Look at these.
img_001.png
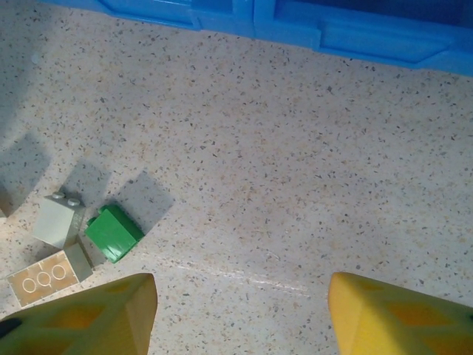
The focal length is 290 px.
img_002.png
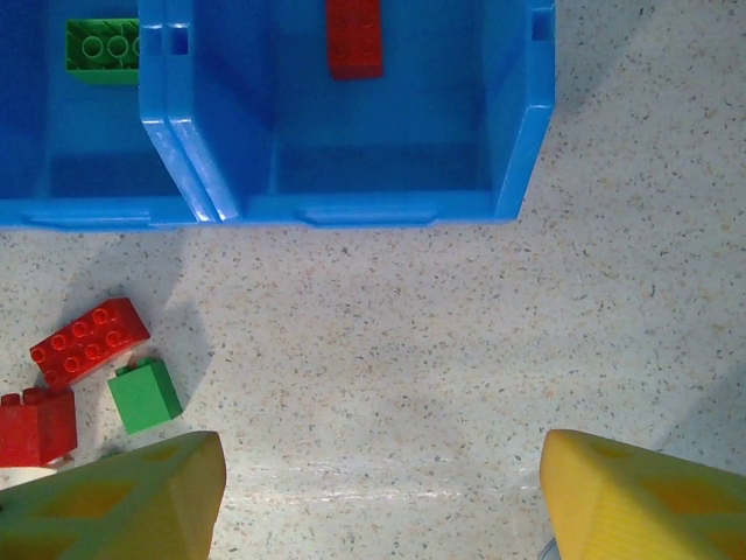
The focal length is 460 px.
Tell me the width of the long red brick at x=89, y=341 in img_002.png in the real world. Edge to edge, the long red brick at x=89, y=341 in img_002.png spans 1.3 inches.
